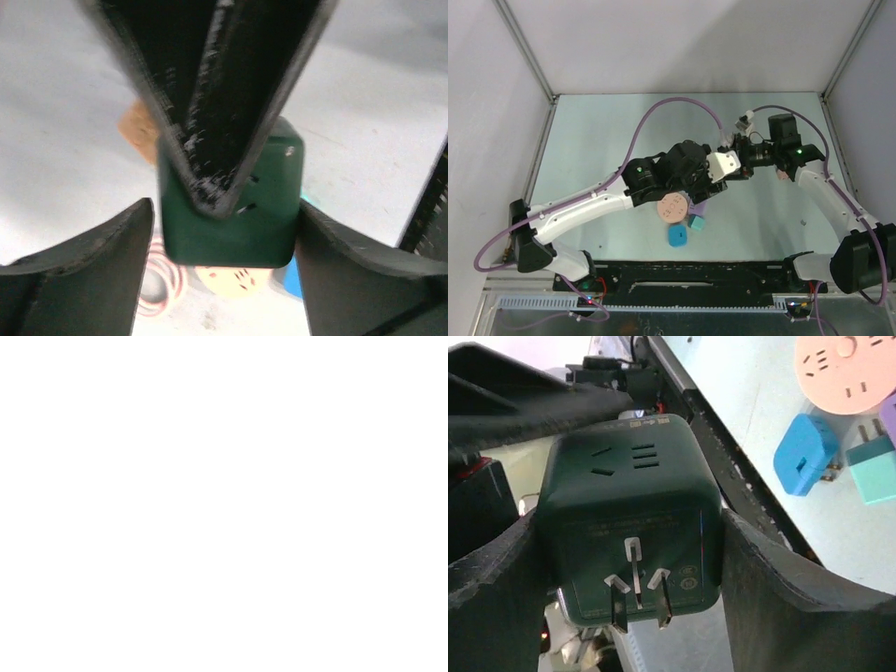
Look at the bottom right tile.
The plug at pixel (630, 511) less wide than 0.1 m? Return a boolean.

true

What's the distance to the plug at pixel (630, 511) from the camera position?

around 0.114 m

